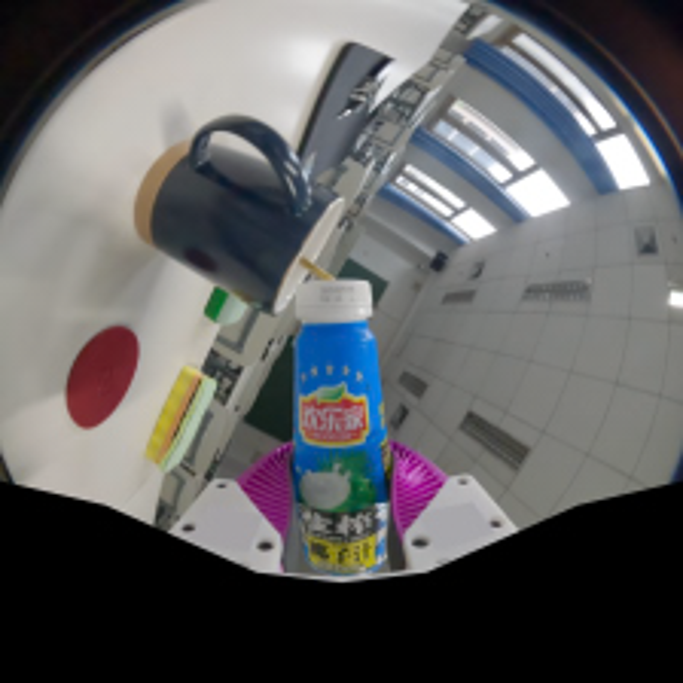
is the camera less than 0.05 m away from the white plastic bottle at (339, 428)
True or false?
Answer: false
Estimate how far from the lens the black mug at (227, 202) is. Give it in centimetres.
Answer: 10.4 cm
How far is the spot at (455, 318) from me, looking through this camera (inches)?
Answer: 156.2 in
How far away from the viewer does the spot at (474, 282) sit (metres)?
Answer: 3.965 m
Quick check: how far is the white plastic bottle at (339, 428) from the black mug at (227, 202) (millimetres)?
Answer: 112 mm
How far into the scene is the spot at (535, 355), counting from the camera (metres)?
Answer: 2.074 m
